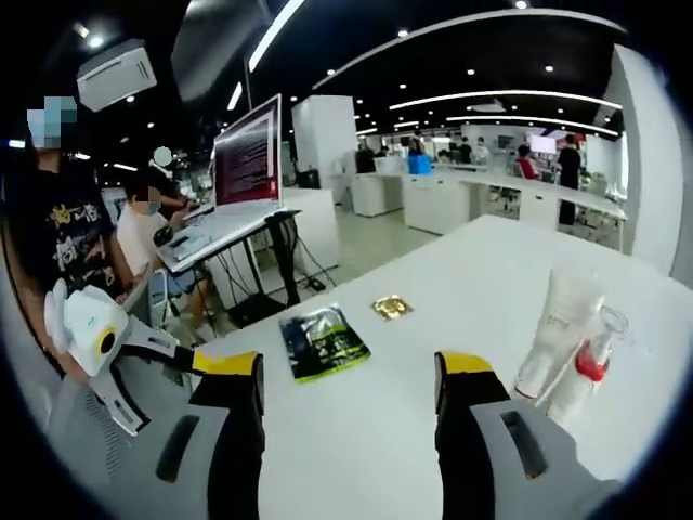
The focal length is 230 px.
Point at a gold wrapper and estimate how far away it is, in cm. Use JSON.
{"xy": [391, 308], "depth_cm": 41.6}
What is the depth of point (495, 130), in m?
4.119
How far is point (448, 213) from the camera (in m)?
2.651
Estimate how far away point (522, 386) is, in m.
0.135
